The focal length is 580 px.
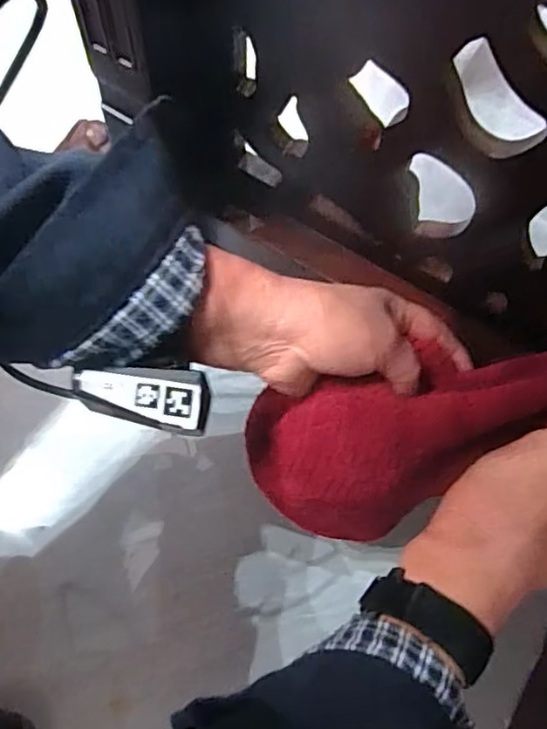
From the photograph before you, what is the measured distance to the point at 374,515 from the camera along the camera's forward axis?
39.7 cm

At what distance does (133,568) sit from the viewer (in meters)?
0.544

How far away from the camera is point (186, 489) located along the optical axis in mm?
566

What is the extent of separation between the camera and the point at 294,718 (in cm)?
21.9

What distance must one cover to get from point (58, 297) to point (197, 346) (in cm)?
7.3

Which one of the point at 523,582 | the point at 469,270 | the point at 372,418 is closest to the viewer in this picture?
the point at 523,582

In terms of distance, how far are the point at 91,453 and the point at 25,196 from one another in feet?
1.211

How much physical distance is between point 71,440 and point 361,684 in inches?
16.85

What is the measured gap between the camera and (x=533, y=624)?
540 millimetres

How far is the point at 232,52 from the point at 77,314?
0.201m

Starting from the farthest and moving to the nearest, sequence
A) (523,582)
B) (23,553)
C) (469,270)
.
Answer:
(23,553), (469,270), (523,582)

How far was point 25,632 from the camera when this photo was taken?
1.691 ft

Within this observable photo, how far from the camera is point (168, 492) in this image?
1.854 feet

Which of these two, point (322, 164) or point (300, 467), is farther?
point (322, 164)

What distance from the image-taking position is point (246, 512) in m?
0.556

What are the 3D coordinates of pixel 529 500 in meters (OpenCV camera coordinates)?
(0.135, 0.073, 0.298)

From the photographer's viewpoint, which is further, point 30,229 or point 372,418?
point 372,418

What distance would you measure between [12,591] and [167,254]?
423 millimetres

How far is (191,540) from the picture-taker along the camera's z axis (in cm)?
55.2

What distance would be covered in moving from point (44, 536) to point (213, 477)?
0.176 m

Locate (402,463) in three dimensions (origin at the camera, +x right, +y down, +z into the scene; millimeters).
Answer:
(77, 61, 342)

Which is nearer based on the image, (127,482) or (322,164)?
(322,164)

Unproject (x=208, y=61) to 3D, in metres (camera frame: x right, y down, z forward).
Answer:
(-0.040, -0.177, 0.382)
